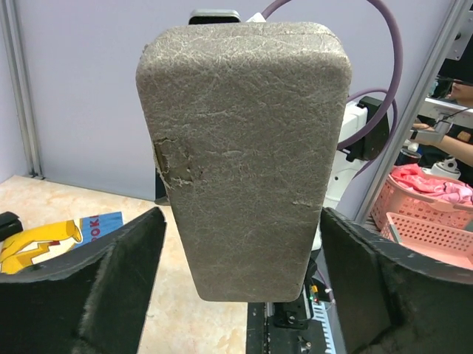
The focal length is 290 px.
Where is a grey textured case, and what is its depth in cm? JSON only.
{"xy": [244, 99], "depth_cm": 8.5}
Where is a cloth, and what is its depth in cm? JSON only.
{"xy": [409, 176], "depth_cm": 89.0}
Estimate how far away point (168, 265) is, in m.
0.648
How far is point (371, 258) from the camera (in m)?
0.084
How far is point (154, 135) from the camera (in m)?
0.094
